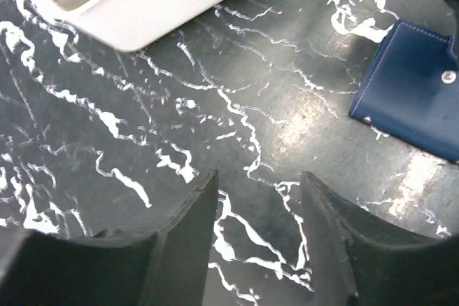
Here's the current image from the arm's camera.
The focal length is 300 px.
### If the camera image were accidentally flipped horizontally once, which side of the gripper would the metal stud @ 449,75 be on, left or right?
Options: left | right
left

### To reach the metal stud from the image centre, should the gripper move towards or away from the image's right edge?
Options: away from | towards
towards

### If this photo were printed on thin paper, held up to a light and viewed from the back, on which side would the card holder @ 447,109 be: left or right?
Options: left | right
left

